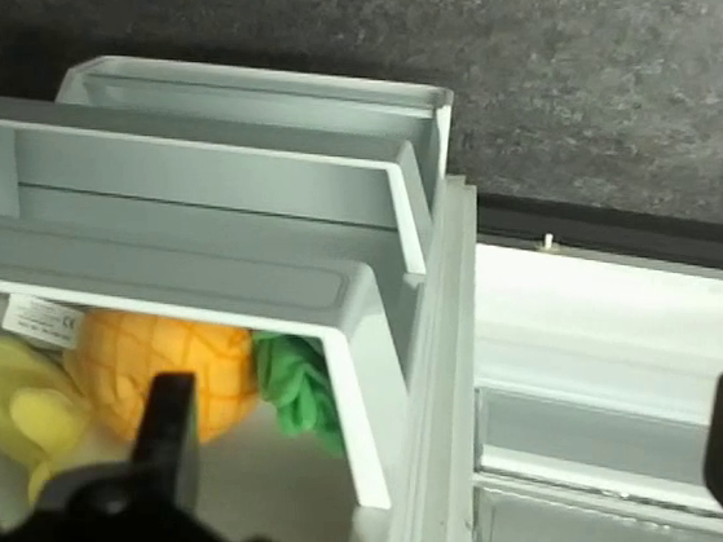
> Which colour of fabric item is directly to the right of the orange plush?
Green
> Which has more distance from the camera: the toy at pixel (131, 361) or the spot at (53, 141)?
The spot at (53, 141) lies farther out.
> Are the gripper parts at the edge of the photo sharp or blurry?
Blurry
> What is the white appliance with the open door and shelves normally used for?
Keeping food cold
